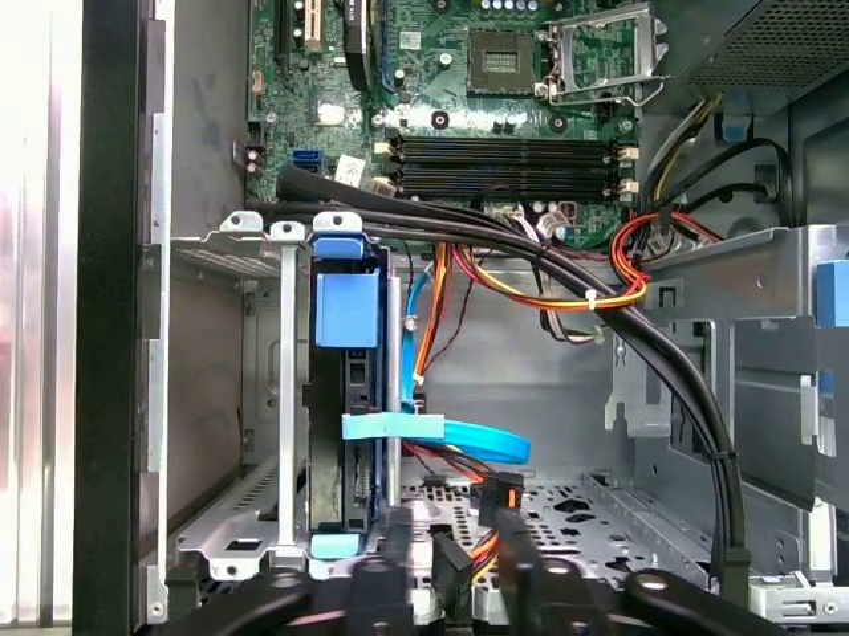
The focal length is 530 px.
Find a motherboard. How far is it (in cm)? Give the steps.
Location: (499, 102)
Opposite edges: (248, 112), (637, 124)
Size in the image = √((637 - 248)² + (124 - 112)²) = 389 px
Actual size ≈ 24.8 cm
Distance = focal length · actual size / size in the image = 530 · 24.8 / 389 = 33.8 cm
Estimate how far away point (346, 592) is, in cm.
10.5
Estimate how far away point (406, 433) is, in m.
0.179
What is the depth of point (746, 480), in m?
0.226
